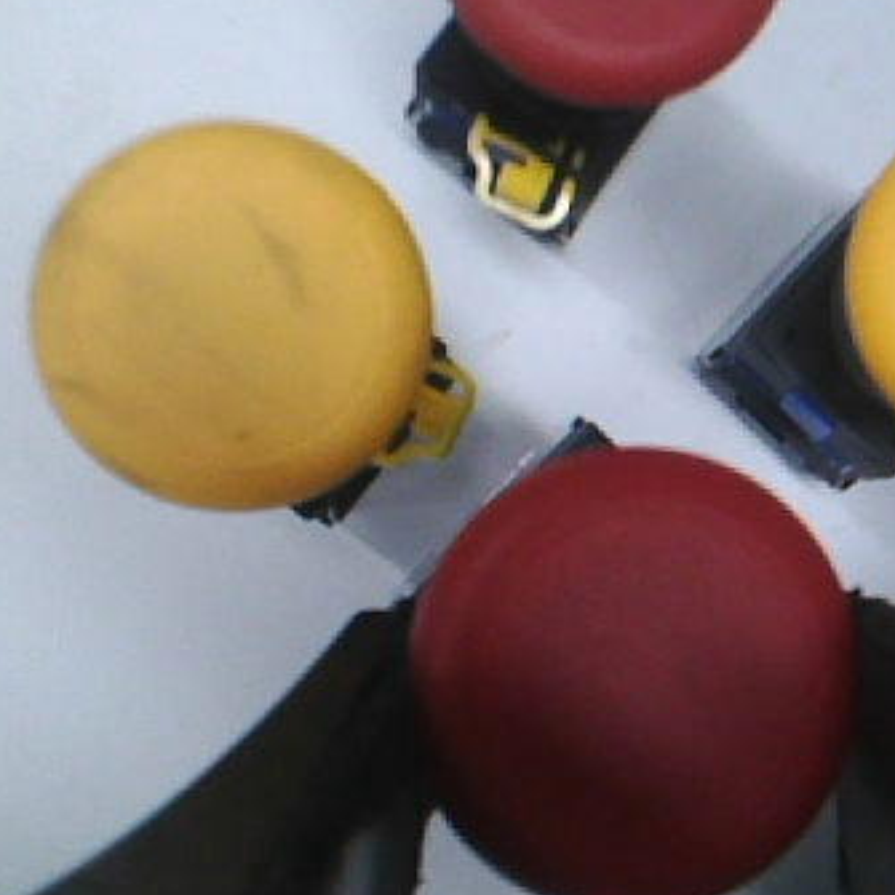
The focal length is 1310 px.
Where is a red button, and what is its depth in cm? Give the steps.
Position in the image: (637, 623)
Opposite edges: (426, 728), (850, 629)
Apparent size = √((850 − 426)² + (728 − 629)²) = 435 px
Physical size ≈ 3.9 cm
Depth = focal length × physical size / apparent size = 1310 × 3.9 / 435 = 11.7 cm
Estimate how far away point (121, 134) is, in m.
0.200
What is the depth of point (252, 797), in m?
0.087
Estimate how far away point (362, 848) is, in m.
0.099
